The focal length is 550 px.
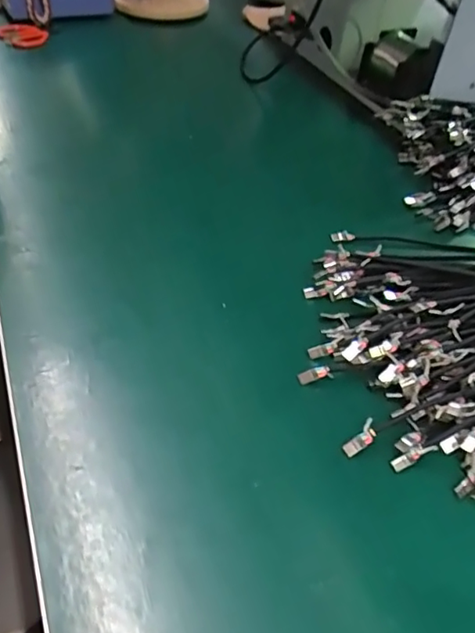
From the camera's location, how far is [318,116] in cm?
93.6

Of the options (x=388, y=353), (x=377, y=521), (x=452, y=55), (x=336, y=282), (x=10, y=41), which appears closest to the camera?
(x=377, y=521)

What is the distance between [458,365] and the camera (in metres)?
0.44

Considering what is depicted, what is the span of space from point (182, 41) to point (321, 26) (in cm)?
28.7

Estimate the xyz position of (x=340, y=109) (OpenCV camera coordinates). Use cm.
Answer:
(16.9, -34.9, 92.8)

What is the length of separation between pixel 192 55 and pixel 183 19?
6.5 cm

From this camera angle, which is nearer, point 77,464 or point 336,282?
point 77,464

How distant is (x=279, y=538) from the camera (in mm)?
358

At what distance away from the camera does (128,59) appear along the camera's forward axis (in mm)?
951

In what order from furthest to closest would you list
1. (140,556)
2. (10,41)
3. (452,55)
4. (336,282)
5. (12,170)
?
(10,41) > (452,55) > (12,170) > (336,282) > (140,556)

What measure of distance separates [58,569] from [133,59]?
2.909ft

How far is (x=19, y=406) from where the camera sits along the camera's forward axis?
1.294 ft

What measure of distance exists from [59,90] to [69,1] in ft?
0.61

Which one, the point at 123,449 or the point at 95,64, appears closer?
the point at 123,449

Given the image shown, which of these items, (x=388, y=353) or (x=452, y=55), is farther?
(x=452, y=55)

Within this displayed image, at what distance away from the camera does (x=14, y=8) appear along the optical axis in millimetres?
902

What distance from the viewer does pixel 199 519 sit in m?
0.35

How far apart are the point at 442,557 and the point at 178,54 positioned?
0.93 meters

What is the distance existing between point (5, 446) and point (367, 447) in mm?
901

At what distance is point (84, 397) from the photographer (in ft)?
1.32

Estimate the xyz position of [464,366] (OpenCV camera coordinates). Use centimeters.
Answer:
(16.7, 3.6, 44.0)

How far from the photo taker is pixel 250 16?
1058 mm

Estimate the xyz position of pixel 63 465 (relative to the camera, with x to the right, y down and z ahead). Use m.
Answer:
(-0.117, 0.099, 0.363)
